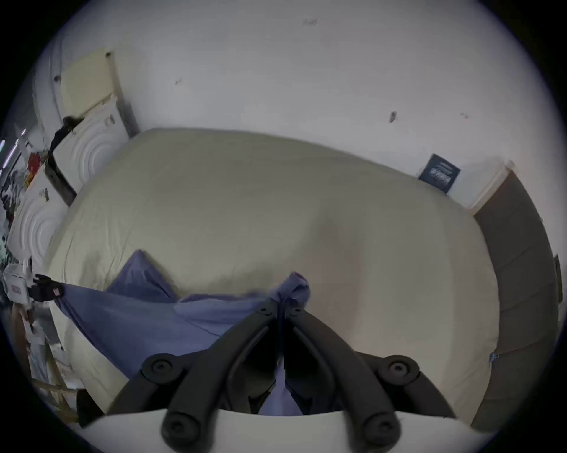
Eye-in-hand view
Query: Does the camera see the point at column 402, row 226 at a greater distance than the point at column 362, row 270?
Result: yep
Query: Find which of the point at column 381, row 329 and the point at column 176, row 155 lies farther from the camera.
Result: As for the point at column 381, row 329 and the point at column 176, row 155, the farther away is the point at column 176, row 155.
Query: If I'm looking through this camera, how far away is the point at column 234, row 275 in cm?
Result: In this image, the depth of the point at column 234, row 275 is roughly 30.4cm.
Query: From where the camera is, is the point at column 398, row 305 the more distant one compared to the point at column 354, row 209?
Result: nope
